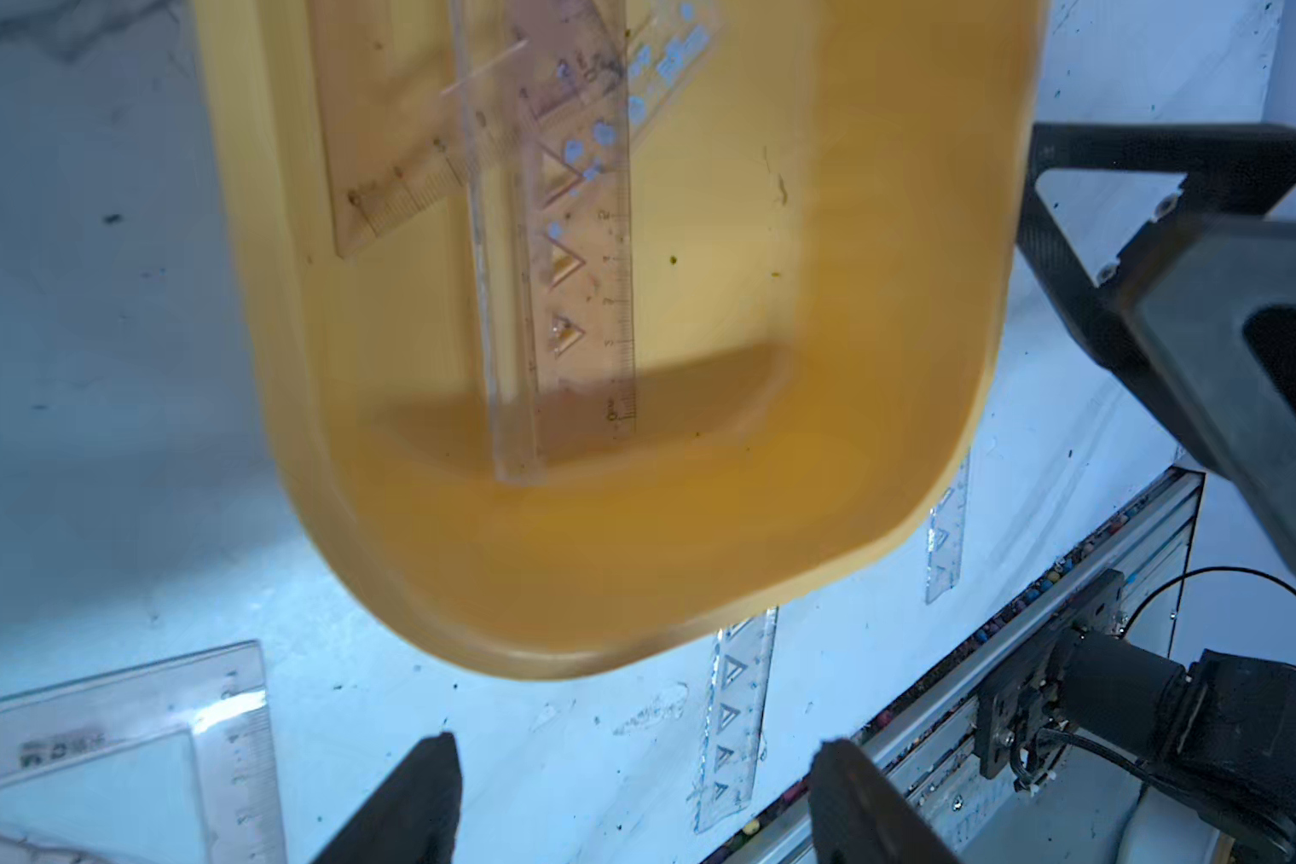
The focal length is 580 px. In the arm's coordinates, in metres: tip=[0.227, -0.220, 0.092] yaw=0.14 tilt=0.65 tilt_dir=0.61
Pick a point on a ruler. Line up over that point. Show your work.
Ruler: at (103, 717)
Spot straight below the gripper: (488, 596)
Error right in the picture ≈ -0.079 m
Error up in the picture ≈ -0.005 m
Picture right, in the arm's axes = (cos(yaw), sin(yaw)) = (cos(0.14), sin(0.14)) = (0.990, 0.140)
Picture up, in the arm's axes = (-sin(yaw), cos(yaw)) = (-0.140, 0.990)
Move = error right × picture right + error up × picture up = -0.079 × (0.990, 0.140) + (-0.005) × (-0.140, 0.990) = (-0.078, -0.016) m
Target = tip + move = (0.227, -0.220) + (-0.078, -0.016) = (0.149, -0.236) m
Length of the move = √((-0.078)² + (-0.016)²) = 0.080 m
Already lined up (within 0.02 m)? 0.080 ≥ 0.02, so no
